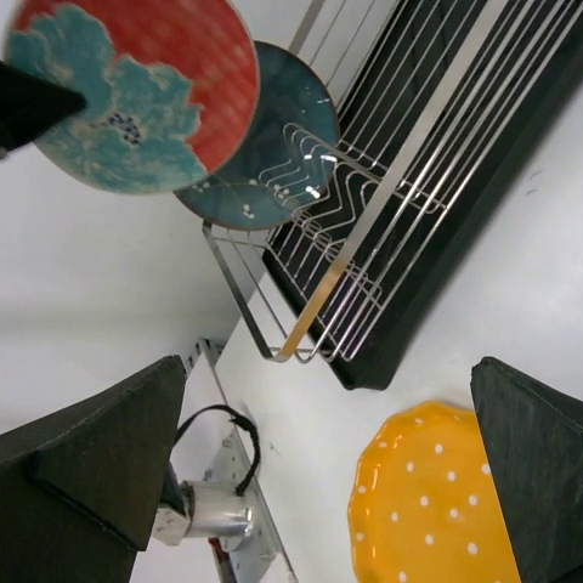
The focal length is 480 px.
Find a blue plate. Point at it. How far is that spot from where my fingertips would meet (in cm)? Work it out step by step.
Where the fingertips would meet: pixel (327, 367), depth: about 14.9 cm
Blue plate: pixel (277, 173), depth: about 58.3 cm
Ahead = object depth - fingertip depth = 58.3 - 14.9 = 43.4 cm
Right of the fingertips: about -6.9 cm
Down from the fingertips: about -17.3 cm
Straight-line distance = sqrt(ahead^2 + right^2 + down^2) = sqrt(43.4^2 + (-6.9)^2 + (-17.3)^2) = 47.2 cm
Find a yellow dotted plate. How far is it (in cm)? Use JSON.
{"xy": [426, 519], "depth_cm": 40.2}
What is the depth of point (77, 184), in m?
0.69
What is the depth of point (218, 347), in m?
0.89
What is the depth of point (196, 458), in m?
0.76
